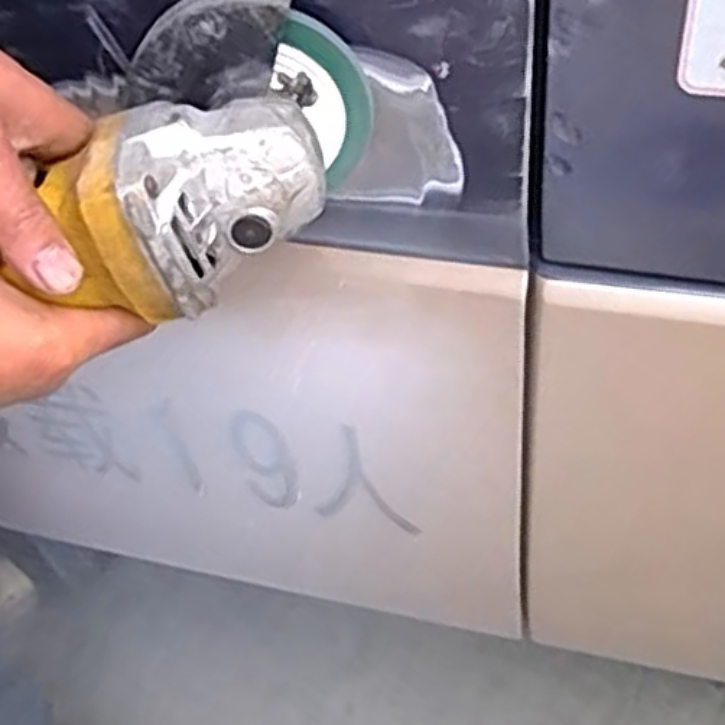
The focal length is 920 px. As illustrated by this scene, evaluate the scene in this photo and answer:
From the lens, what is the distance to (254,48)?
1.230 feet

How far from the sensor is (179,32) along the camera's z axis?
0.37 meters

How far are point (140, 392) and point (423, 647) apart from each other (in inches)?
23.00

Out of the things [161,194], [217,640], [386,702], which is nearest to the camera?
[161,194]

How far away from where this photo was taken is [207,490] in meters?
0.67

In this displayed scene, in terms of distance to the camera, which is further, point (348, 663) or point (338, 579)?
point (348, 663)

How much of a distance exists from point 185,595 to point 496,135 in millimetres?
907

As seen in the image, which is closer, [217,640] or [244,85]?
[244,85]

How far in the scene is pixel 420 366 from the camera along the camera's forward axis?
513 mm

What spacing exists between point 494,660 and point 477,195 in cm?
75.4

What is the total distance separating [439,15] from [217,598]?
3.046 feet

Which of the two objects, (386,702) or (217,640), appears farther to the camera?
(217,640)

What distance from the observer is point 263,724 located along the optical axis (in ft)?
3.43

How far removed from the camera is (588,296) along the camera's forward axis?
1.474ft

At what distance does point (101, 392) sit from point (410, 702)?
0.57 metres

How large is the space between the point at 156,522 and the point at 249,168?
448 millimetres

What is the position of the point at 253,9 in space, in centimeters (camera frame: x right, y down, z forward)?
(-4.3, -13.9, 36.4)

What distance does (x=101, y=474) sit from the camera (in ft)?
2.32

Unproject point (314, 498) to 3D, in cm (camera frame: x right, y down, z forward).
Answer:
(-3.3, 9.5, 64.5)

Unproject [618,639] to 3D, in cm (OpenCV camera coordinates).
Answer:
(21.6, 23.2, 76.6)

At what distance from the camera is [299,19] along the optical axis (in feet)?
1.24

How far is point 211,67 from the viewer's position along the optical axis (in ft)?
1.25

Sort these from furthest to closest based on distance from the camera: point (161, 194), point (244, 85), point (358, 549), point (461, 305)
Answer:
point (358, 549)
point (461, 305)
point (244, 85)
point (161, 194)
